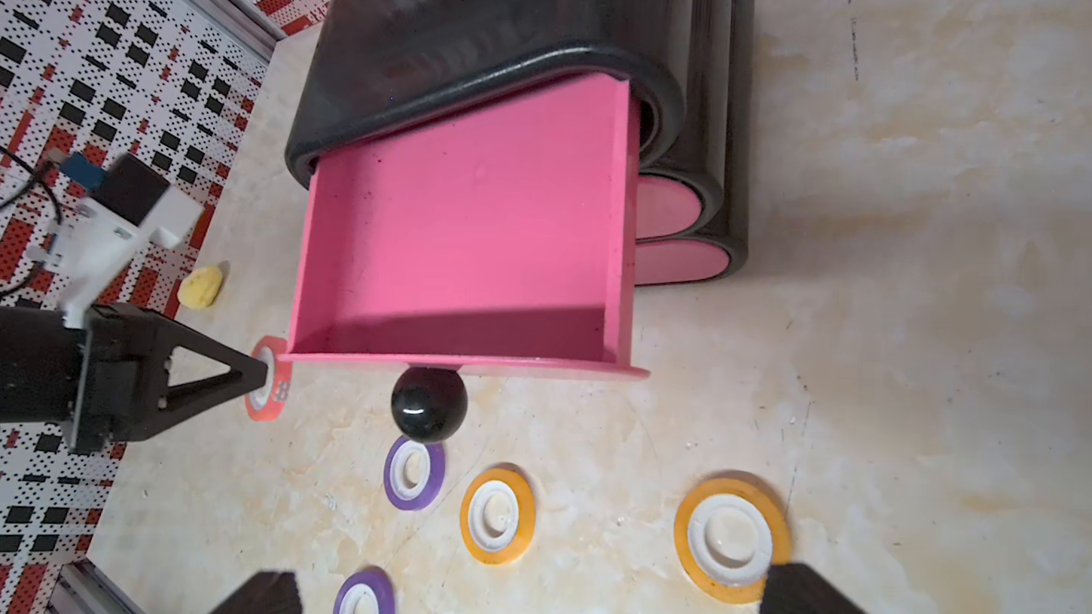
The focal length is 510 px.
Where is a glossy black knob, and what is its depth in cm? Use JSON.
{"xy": [426, 404], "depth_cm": 20.0}
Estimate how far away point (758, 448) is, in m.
0.27
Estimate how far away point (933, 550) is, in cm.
21.9
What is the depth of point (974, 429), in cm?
22.3
